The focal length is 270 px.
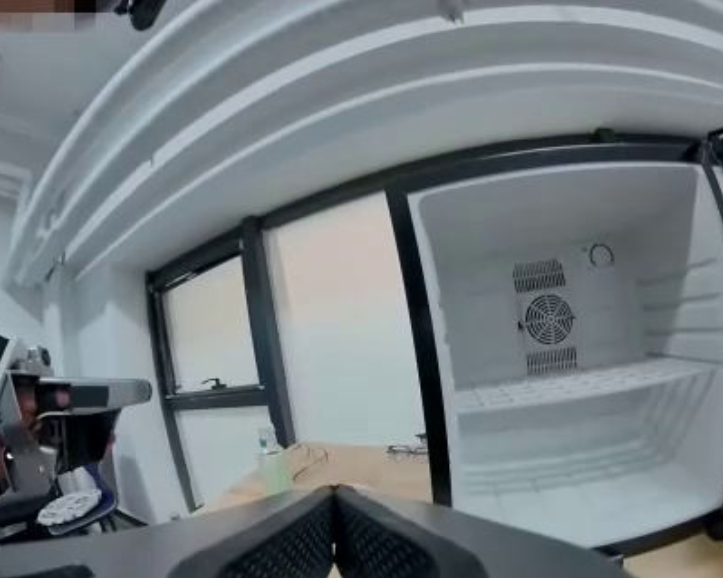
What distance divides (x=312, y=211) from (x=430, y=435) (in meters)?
1.196

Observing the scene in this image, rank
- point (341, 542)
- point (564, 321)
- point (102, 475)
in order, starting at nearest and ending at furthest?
point (341, 542), point (564, 321), point (102, 475)

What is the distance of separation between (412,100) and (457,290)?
2.599 feet

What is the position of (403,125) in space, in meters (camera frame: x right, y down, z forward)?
(0.151, -0.583, 0.948)

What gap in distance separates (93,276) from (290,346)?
148.0 centimetres

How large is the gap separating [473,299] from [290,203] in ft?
3.539

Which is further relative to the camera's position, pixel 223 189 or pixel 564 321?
pixel 223 189

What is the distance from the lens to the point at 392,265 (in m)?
1.143

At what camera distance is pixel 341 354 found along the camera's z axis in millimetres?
1152

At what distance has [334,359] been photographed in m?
1.158

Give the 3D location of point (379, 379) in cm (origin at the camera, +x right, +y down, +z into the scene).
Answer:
(7.9, 36.9, 108.2)

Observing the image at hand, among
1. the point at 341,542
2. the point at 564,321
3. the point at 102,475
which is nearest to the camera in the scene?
the point at 341,542

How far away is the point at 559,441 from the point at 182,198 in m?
1.580

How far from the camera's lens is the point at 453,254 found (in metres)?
0.453

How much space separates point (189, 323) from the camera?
4.733 ft

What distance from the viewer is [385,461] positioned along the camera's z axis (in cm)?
61.6

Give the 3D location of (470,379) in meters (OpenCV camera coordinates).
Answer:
(0.187, 0.147, 0.432)

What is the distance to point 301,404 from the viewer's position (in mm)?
1177

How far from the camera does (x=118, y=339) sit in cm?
125.0

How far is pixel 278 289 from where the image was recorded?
1.305m

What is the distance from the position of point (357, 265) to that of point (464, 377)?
2.686ft

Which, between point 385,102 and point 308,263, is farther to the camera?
point 308,263

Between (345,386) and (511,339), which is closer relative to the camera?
(511,339)
